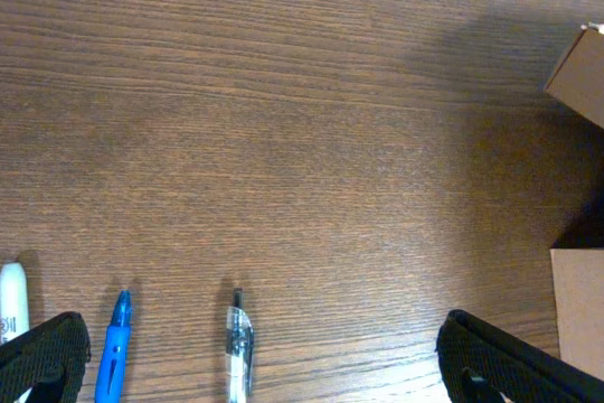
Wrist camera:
**Question:** In the camera view, is neither 'the gripper is right of the blue pen at (110, 376)' nor 'the blue pen at (110, 376) is left of the gripper' false? Return JSON.
**Answer:** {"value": "yes"}

**Question:** Which way must the camera pan, left or right, for the blue pen at (110, 376) to leave the frame without ever passing the middle? Return JSON.
**Answer:** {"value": "right"}

